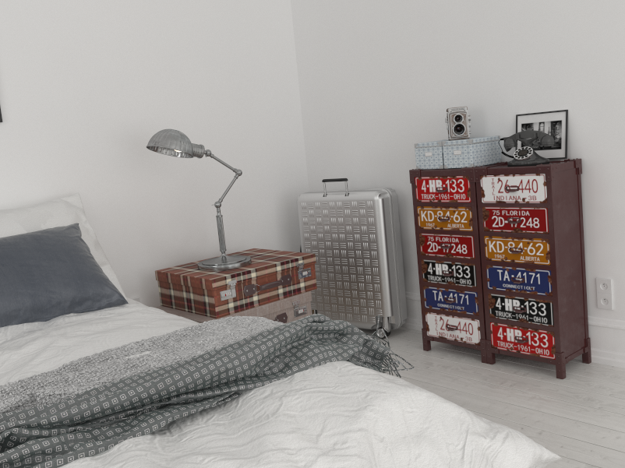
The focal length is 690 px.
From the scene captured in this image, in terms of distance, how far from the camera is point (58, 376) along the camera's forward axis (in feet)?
5.98

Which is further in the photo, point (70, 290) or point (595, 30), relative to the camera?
point (595, 30)

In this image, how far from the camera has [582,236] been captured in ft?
10.3

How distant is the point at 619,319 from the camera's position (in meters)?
3.12

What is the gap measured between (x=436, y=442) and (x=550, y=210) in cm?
163

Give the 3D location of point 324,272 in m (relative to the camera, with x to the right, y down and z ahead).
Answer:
(0.07, 0.22, 4.01)

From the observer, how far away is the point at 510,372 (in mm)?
3185

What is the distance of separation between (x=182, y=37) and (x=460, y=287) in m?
2.00

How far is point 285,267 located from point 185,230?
2.44ft

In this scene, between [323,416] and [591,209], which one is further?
[591,209]

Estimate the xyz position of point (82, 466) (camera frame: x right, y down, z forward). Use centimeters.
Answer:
(-48, 48, 143)

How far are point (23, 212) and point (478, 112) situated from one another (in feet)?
7.24

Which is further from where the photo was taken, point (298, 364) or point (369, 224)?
point (369, 224)

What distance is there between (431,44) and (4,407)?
2757mm

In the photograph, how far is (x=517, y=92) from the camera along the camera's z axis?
328cm

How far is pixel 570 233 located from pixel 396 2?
1550 mm

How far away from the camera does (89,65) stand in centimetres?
342

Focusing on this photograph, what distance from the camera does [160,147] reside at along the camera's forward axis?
3.32m

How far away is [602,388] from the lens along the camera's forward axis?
2921mm

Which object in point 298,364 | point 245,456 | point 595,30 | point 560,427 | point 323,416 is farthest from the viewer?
point 595,30

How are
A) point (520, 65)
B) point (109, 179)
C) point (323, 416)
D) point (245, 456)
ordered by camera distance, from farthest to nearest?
point (109, 179), point (520, 65), point (323, 416), point (245, 456)

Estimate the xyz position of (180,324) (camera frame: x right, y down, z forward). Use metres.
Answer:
(-0.48, 0.33, 2.50)

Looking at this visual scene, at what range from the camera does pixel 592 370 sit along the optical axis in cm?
313
